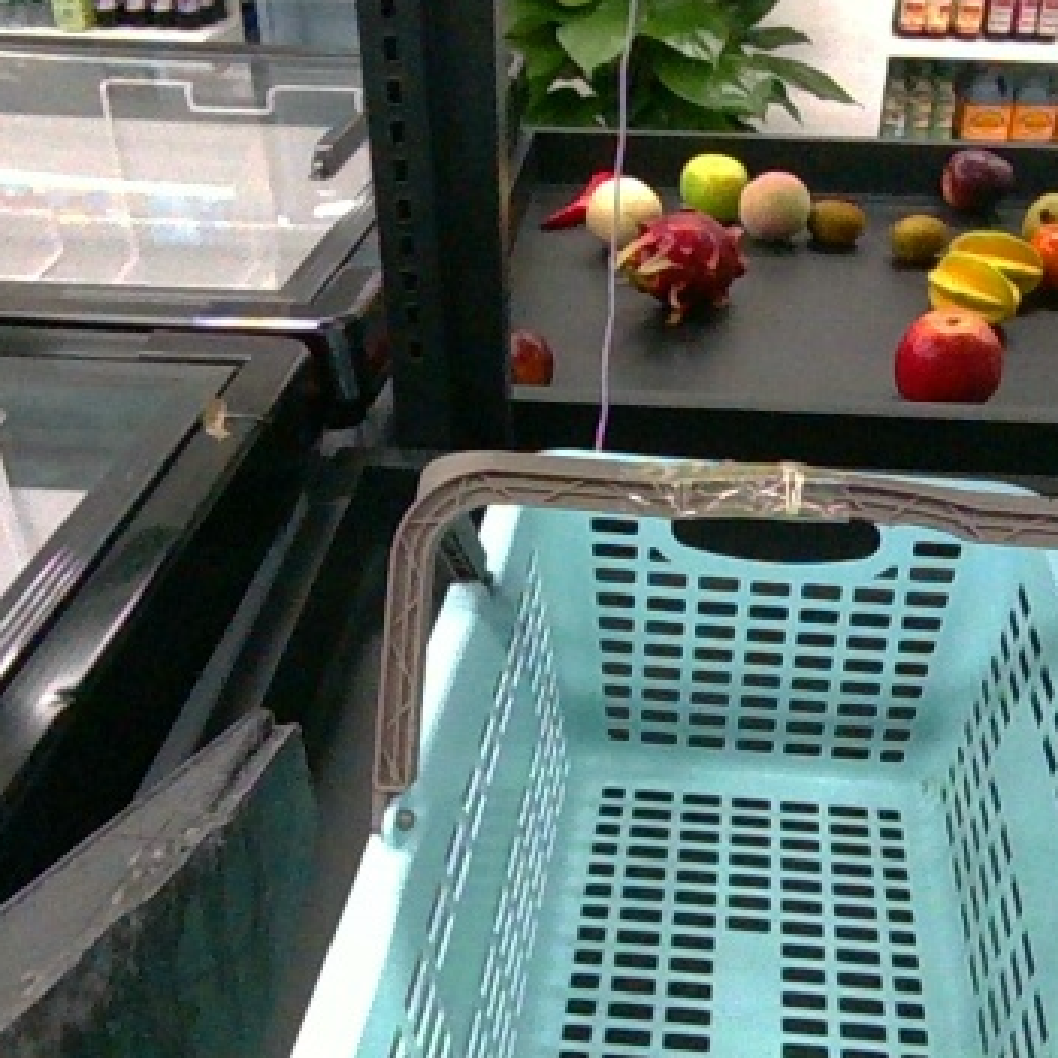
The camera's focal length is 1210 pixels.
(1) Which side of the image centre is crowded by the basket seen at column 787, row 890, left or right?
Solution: Right
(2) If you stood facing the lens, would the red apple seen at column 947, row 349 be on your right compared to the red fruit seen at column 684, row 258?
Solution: No
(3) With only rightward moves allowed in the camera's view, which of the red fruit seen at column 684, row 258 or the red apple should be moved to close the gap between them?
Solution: The red fruit
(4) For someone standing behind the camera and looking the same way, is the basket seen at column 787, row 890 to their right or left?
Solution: Right
